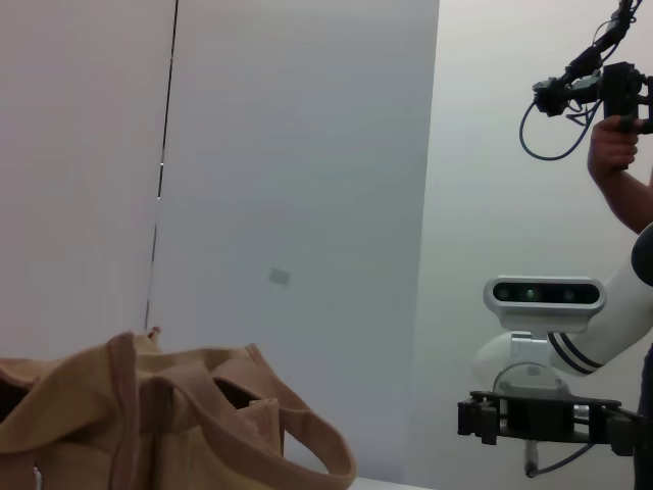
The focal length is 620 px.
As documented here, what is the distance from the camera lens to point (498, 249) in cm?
164.7

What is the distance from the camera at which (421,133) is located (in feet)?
2.986

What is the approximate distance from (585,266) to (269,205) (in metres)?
1.047

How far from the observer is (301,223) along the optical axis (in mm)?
910

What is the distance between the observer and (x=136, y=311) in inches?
35.17

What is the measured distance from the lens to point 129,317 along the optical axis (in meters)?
0.878

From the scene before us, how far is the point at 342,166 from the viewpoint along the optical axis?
913mm

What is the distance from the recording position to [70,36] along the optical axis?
729 mm

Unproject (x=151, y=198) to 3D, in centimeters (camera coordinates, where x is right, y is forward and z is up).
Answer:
(-24.6, 91.4, 7.2)

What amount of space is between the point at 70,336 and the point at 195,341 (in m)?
0.194

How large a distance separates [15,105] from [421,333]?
1.251 m

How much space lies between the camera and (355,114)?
919 mm

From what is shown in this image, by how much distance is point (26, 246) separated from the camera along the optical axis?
678 millimetres

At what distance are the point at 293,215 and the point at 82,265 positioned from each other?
0.979 ft

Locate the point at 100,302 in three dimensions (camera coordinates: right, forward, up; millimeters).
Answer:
(-284, 811, -71)

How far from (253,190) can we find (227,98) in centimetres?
14.5

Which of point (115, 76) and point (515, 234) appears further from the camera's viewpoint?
point (515, 234)

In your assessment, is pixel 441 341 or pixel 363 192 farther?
pixel 441 341

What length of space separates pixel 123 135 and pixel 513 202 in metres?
1.125

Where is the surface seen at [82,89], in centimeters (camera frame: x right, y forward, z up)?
(-28.5, 75.3, 19.0)

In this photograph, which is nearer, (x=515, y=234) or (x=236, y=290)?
(x=236, y=290)
